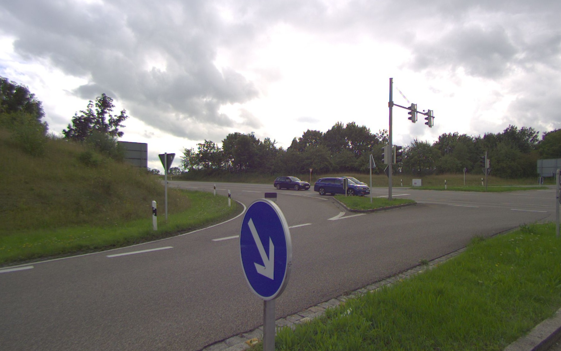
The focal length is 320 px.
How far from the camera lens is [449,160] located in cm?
5958

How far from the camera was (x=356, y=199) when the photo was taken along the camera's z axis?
62.2 feet

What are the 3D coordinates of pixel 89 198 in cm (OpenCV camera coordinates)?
(-833, 94, 1355)

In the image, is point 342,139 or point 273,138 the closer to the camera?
point 342,139

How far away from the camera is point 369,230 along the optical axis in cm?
991

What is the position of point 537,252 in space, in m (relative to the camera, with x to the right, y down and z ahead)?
(4.58, 1.33, 5.73)

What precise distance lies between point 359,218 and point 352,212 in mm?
2147

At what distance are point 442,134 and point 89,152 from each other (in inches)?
3002

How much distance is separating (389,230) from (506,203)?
1275cm

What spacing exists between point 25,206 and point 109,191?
13.5ft

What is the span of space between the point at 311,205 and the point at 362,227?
7.24 m

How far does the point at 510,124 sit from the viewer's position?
2774 inches

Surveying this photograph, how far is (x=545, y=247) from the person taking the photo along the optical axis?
6.27 meters

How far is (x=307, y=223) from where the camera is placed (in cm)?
1154

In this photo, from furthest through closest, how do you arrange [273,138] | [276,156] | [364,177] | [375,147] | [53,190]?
1. [273,138]
2. [276,156]
3. [375,147]
4. [364,177]
5. [53,190]

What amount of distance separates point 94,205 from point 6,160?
396cm

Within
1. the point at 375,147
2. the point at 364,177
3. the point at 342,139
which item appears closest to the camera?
the point at 364,177

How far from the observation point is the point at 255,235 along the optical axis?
9.44m

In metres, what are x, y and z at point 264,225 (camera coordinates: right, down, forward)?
(-0.59, 1.74, 11.33)

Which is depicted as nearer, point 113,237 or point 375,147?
point 113,237

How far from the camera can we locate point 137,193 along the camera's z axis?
674 inches

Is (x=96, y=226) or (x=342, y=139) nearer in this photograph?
(x=96, y=226)

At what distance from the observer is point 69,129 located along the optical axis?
4488 centimetres
